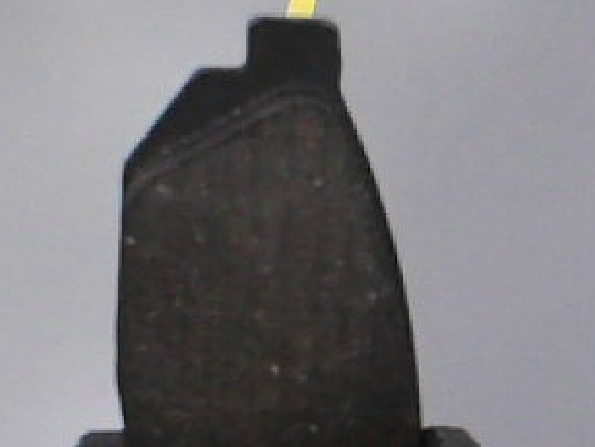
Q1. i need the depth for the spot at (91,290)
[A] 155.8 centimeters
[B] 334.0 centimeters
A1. A

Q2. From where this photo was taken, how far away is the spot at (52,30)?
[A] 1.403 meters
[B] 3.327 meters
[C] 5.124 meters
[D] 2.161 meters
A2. D

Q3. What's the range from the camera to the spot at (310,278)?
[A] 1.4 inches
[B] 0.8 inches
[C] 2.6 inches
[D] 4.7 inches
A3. D

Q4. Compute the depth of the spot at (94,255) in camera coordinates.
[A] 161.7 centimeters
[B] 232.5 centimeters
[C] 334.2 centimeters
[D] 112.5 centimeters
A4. A

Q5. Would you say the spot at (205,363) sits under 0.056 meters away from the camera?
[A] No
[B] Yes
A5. A

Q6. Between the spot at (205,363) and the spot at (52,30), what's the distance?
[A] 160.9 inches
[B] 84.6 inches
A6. B

